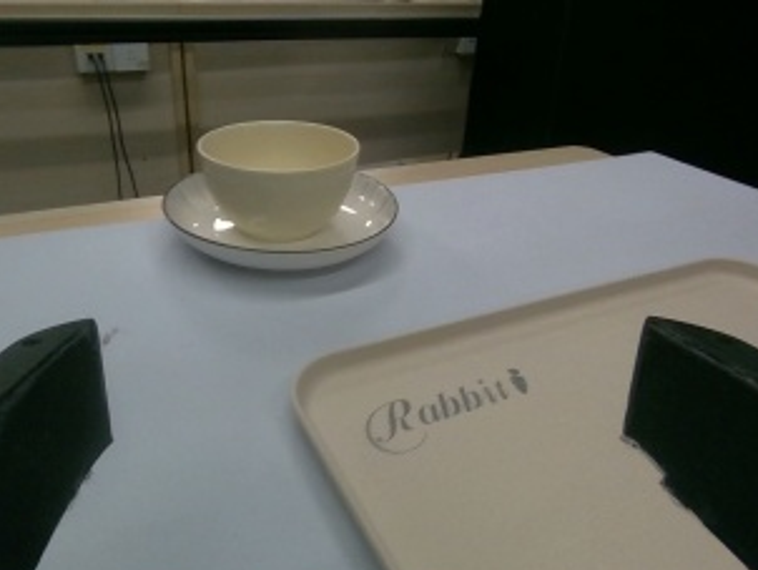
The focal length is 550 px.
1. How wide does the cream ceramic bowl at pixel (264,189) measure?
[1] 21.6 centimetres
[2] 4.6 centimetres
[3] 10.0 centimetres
[3] 10.0 centimetres
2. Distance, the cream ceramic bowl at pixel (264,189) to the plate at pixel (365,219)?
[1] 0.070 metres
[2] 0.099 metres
[2] 0.099 metres
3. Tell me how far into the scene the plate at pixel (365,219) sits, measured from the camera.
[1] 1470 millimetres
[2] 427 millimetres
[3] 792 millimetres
[2] 427 millimetres
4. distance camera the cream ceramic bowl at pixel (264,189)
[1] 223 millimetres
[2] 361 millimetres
[2] 361 millimetres
